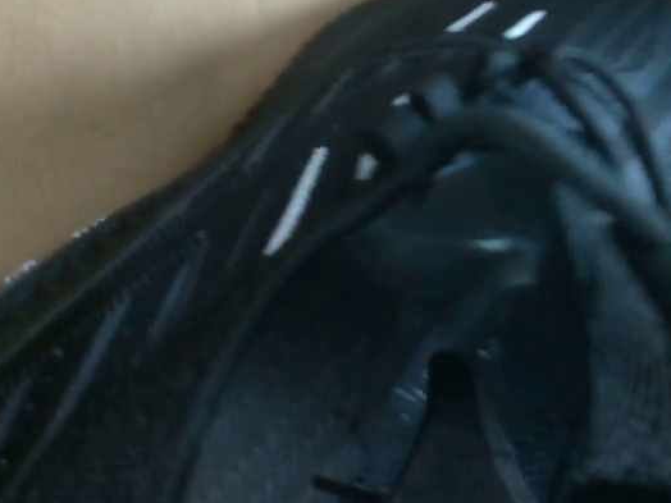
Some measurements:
I need to know if the box wall at 105,73 is closer than 90 mm to the camera. True or false?
False.
I'm wondering how far the box wall at 105,73 is from the spot at 436,392.
Around 121 mm.
Any idea how far the spot at 68,111 is from the spot at 94,56?
Around 14 mm.
